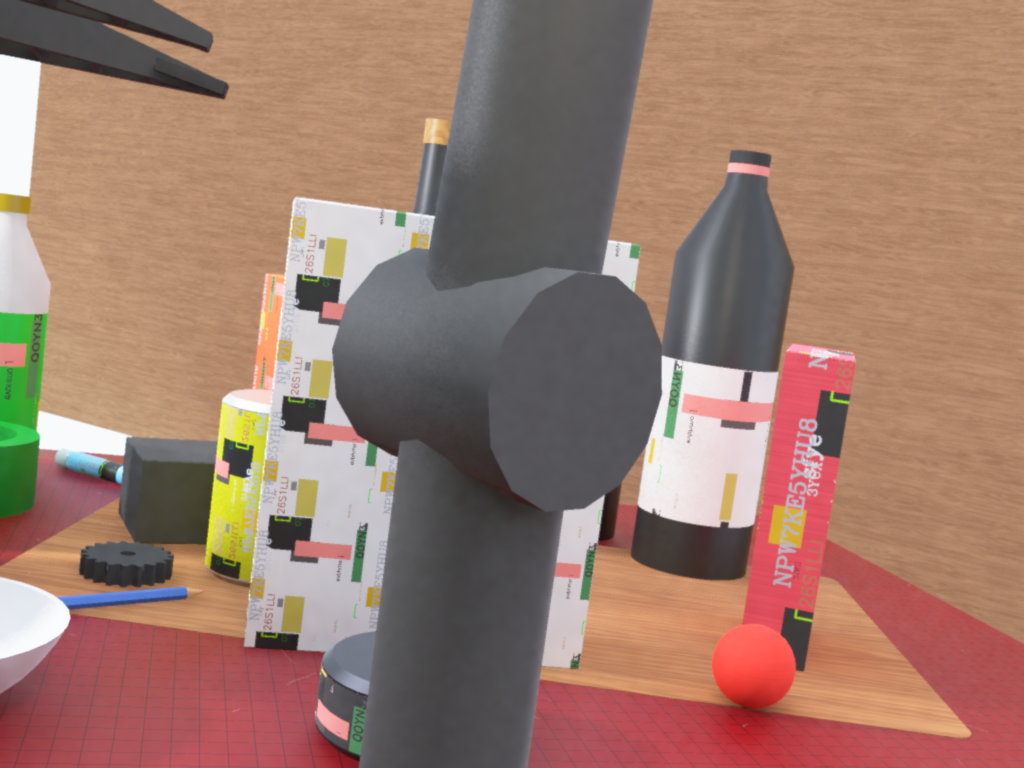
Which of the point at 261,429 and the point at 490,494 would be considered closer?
the point at 490,494

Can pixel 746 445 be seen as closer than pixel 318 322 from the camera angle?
No

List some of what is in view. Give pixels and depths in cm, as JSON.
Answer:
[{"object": "box", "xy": [167, 489], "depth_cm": 78.3}, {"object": "ball", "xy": [753, 666], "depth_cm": 61.3}]

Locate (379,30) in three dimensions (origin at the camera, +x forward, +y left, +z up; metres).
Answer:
(4.736, 0.516, 1.377)

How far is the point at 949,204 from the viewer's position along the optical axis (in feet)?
12.13

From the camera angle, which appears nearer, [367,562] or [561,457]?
[561,457]

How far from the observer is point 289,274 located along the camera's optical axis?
0.60m

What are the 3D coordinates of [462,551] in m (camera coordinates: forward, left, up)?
(0.345, 0.014, -0.048)

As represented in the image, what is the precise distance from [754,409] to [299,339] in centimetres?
39.3

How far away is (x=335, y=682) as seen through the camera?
511 millimetres

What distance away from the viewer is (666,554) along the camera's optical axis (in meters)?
0.89

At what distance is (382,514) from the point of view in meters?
0.62

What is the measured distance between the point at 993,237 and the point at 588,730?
11.225 feet

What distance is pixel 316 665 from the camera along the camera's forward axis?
2.005ft

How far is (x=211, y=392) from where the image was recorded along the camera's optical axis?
5.24m

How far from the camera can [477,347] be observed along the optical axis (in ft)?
1.06

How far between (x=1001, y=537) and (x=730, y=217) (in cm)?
312.7

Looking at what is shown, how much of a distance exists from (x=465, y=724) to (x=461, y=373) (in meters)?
0.10
